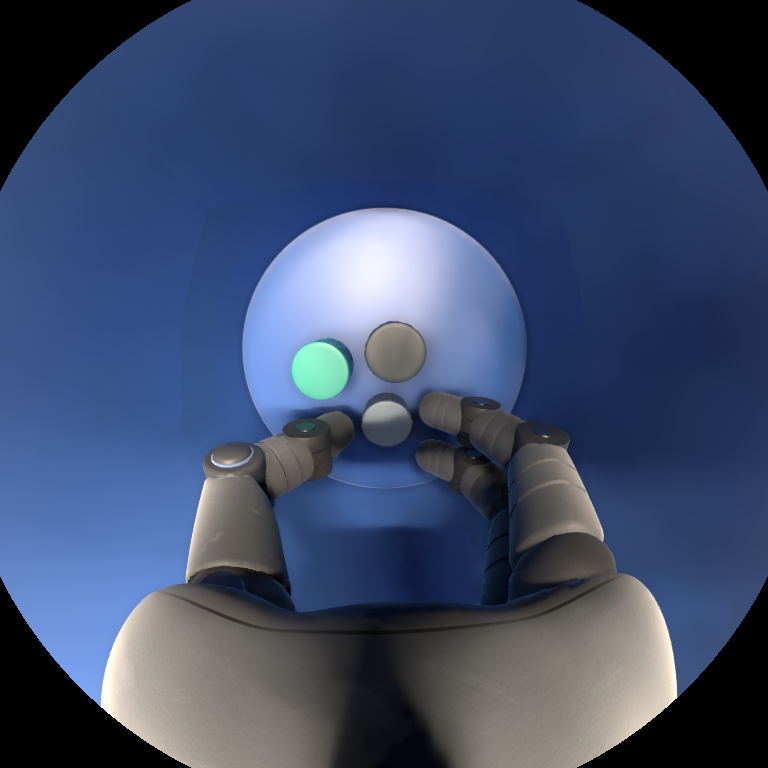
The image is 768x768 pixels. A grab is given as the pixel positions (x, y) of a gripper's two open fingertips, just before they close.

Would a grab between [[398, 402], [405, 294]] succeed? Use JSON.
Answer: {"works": true}

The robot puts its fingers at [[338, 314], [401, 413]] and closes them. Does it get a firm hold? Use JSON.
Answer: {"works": false, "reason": "blocked"}

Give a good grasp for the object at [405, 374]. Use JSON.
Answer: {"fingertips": [[361, 297], [427, 396]]}

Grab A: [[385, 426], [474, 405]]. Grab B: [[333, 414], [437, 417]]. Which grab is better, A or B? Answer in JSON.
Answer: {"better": "B", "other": "finger_hits_object"}

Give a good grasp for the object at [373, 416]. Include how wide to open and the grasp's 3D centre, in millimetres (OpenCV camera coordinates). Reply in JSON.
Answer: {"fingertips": [[347, 415], [424, 414]], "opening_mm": 52, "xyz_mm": [1, 21, 172]}

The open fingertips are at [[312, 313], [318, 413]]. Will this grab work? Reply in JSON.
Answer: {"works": true}

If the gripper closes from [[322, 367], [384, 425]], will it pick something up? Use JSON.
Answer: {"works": false, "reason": "finger_hits_object"}

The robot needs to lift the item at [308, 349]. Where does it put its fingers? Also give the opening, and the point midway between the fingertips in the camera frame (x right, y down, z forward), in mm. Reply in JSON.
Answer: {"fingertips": [[298, 332], [355, 397]], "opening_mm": 56, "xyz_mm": [-36, -12, 162]}

